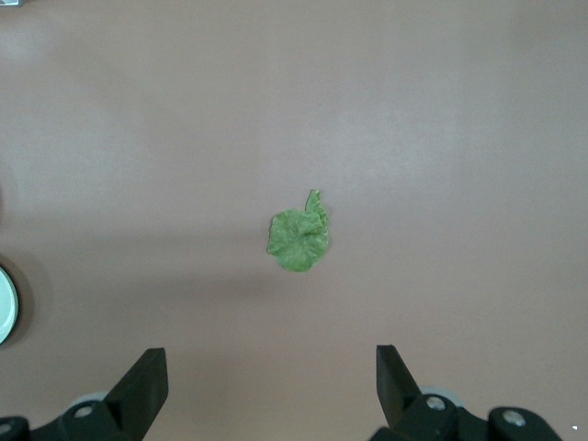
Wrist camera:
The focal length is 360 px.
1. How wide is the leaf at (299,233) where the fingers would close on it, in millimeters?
114 millimeters.
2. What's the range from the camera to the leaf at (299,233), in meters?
0.625 meters.
